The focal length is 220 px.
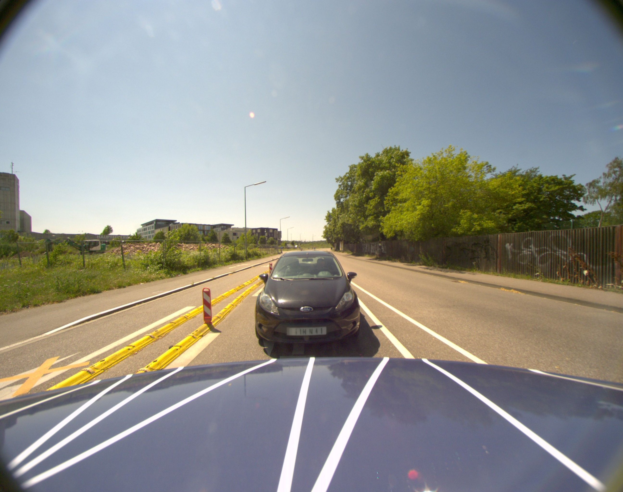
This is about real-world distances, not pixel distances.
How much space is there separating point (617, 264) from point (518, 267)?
3258 mm

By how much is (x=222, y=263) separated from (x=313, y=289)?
16.9 m

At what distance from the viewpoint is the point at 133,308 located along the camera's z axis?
611cm

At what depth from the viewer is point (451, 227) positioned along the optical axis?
1555cm

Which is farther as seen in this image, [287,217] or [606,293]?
[287,217]

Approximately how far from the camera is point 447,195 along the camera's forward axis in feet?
44.1

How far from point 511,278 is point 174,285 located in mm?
15302

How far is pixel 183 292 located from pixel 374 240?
24883 mm

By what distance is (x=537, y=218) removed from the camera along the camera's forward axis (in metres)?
44.2

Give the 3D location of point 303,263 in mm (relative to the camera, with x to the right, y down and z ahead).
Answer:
(-186, 325, 4614)

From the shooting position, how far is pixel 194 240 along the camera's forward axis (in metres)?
63.7

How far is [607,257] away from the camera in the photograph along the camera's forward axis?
678 cm

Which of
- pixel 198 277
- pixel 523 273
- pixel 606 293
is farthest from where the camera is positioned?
pixel 198 277

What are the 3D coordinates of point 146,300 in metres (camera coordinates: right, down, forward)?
(-5.34, 1.67, 7.02)

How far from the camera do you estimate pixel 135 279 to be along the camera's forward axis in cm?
987

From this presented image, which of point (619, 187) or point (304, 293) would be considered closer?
point (304, 293)

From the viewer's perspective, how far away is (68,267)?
14.3 metres

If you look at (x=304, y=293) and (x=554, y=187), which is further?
(x=554, y=187)

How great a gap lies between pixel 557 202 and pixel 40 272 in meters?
71.9

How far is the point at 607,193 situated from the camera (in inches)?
1822

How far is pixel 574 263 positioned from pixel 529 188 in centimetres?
5210

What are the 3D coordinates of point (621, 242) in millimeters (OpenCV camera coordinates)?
(9598, -187, 6802)

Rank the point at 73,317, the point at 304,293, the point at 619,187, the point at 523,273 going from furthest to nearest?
the point at 619,187
the point at 523,273
the point at 73,317
the point at 304,293
